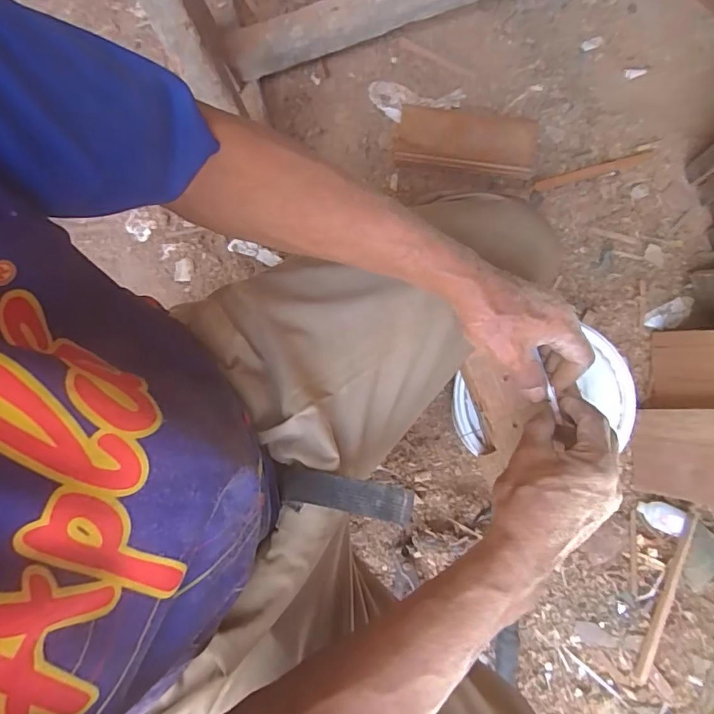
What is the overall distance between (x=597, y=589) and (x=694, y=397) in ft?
0.914

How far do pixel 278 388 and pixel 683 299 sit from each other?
630 mm

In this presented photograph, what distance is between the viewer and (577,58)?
0.768 metres

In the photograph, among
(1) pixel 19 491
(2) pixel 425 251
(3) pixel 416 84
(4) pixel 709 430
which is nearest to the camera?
(1) pixel 19 491

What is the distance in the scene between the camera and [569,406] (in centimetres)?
39.8

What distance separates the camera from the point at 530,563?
1.096 ft

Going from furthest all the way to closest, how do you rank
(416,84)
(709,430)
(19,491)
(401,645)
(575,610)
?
(416,84), (575,610), (709,430), (401,645), (19,491)

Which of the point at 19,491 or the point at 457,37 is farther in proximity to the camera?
the point at 457,37

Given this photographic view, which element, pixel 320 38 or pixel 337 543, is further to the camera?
pixel 320 38

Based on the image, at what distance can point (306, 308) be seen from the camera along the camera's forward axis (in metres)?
0.423

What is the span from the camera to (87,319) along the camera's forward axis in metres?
0.285

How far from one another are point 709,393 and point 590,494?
0.371 metres

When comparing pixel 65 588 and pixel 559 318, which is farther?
pixel 559 318

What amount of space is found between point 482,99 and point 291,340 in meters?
0.598

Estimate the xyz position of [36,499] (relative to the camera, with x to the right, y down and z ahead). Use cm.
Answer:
(-12.1, 5.4, 19.3)

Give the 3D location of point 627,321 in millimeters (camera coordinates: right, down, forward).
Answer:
(392, -51, 691)

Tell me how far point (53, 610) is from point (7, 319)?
0.119 m

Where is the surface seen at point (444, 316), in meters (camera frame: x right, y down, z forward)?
(0.077, -0.036, 0.426)

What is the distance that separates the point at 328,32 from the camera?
703mm

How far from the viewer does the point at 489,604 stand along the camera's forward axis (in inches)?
12.58

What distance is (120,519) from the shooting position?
0.774ft

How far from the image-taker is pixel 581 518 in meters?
0.338

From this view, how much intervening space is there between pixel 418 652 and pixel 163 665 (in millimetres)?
156
